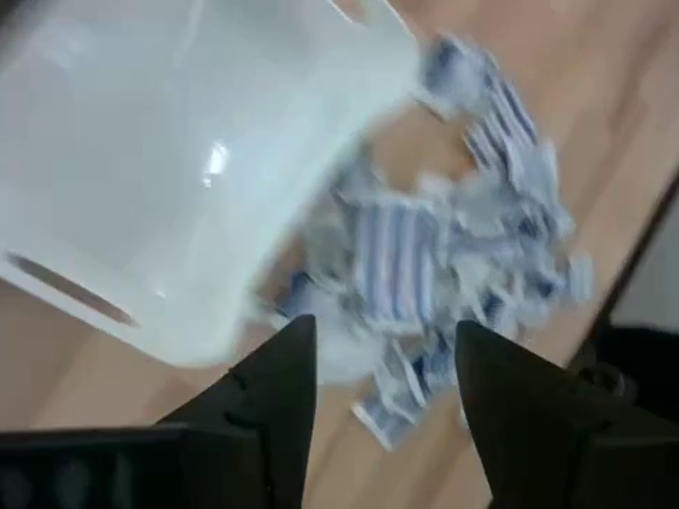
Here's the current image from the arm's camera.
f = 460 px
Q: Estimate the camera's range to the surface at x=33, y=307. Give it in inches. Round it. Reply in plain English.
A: The depth is 10 inches.
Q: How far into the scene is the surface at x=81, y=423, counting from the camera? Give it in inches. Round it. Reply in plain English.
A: 11 inches, roughly.
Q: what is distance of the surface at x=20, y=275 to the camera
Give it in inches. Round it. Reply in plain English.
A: Roughly 8 inches.
